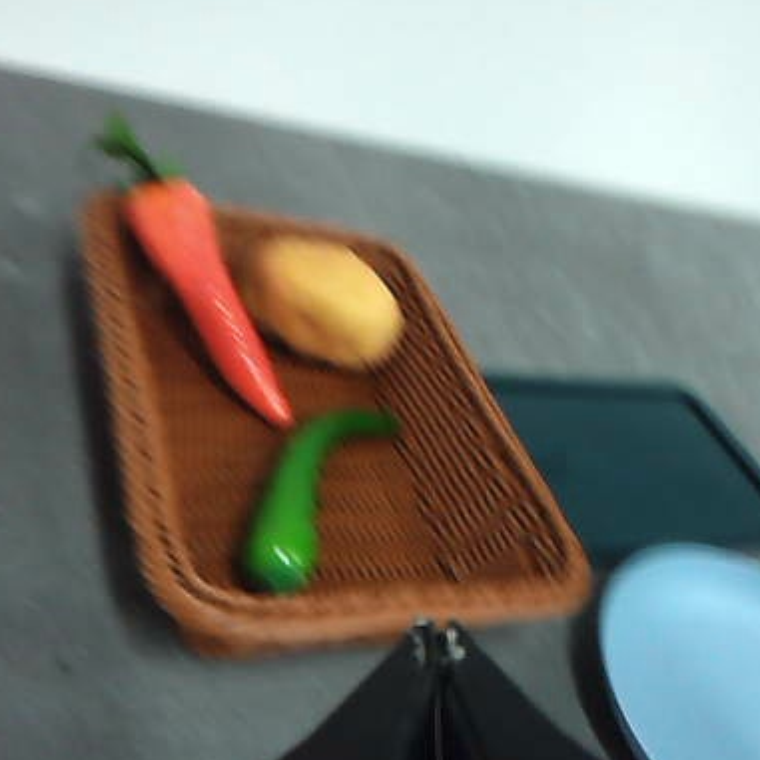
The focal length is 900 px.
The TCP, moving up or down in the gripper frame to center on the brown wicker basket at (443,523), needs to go 11.3 cm down.
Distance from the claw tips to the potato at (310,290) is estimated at 37.1 cm.
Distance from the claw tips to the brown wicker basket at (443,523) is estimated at 32.2 cm.
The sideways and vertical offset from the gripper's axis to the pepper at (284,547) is 6.2 cm left and 8.5 cm down.
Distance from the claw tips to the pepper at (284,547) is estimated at 24.0 cm.
